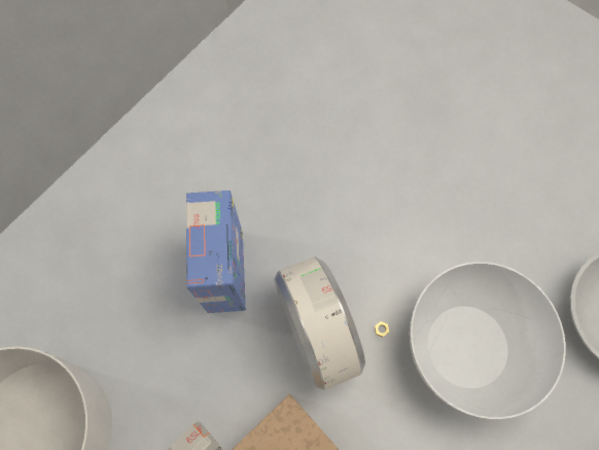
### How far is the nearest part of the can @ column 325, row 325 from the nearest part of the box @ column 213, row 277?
2.4 centimetres

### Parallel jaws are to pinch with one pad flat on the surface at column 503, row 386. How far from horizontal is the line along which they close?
34 degrees

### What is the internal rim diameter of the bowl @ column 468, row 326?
10.0 centimetres

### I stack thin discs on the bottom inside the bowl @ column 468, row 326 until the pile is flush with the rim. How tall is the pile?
5.1 centimetres

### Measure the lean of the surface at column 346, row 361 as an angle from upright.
39 degrees

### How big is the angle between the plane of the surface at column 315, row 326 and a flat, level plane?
11 degrees

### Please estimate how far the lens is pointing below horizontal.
72 degrees

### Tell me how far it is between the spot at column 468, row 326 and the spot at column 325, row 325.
13.8 centimetres

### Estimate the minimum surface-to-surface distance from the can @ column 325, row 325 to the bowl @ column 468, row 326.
3.2 centimetres

